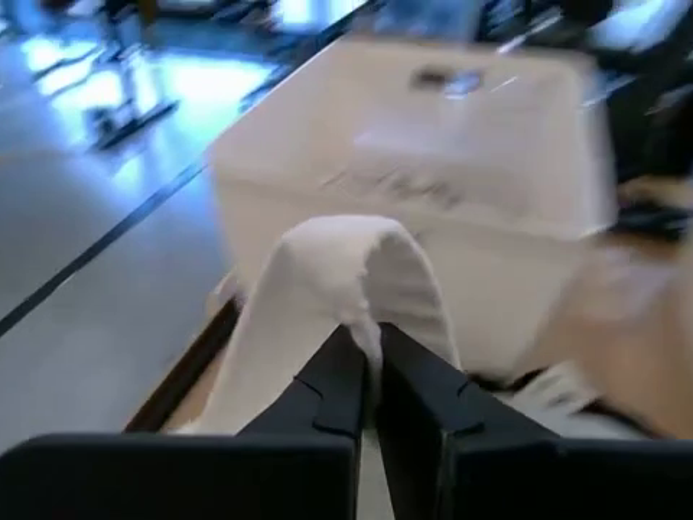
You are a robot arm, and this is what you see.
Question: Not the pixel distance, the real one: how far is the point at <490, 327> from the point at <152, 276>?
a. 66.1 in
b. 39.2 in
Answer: a

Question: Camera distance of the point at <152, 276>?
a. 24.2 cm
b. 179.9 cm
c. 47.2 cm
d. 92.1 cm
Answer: b

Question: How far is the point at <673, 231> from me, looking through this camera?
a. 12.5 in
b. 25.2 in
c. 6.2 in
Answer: b

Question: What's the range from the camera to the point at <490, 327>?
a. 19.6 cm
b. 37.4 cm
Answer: b

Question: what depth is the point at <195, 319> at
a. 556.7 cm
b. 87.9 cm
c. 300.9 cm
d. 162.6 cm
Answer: d

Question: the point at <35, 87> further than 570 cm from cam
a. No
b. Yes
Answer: a

